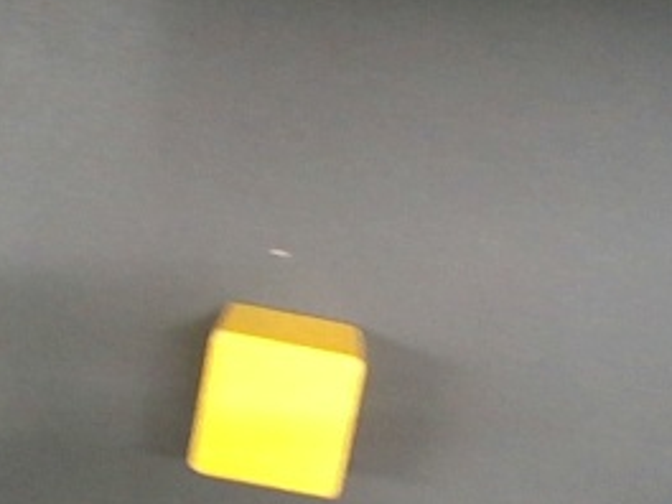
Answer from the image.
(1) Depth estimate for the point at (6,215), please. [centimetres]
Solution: Approx. 36.5cm.
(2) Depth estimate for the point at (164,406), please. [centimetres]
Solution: Approx. 37.6cm.
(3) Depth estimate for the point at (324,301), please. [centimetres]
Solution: Approx. 37.2cm.
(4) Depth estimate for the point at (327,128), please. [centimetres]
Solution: Approx. 36.3cm.
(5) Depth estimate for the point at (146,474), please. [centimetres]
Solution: Approx. 38.0cm.
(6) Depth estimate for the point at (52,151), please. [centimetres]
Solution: Approx. 36.2cm.
